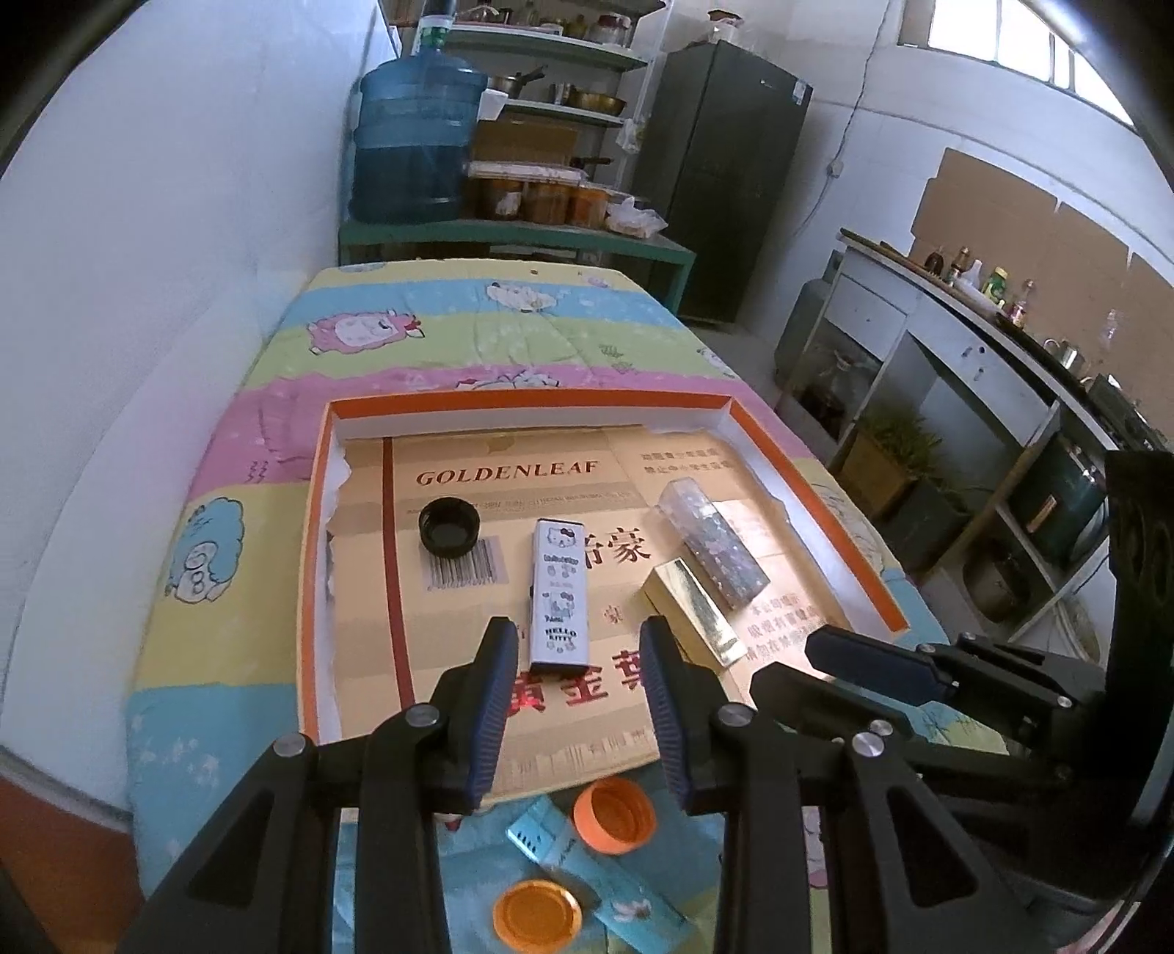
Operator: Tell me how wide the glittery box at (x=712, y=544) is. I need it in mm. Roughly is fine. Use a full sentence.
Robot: The breadth of the glittery box at (x=712, y=544) is about 26 millimetres.
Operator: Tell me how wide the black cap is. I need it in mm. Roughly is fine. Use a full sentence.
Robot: The breadth of the black cap is about 30 millimetres.
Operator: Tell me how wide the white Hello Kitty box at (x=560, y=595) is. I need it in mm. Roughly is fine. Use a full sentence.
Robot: The breadth of the white Hello Kitty box at (x=560, y=595) is about 26 millimetres.
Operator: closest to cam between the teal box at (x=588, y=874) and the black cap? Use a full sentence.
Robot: In the depth comparison of the teal box at (x=588, y=874) and the black cap, the closer one is the teal box.
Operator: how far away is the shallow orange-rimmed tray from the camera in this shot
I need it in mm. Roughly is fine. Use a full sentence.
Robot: The range from the camera to the shallow orange-rimmed tray is 180 millimetres.
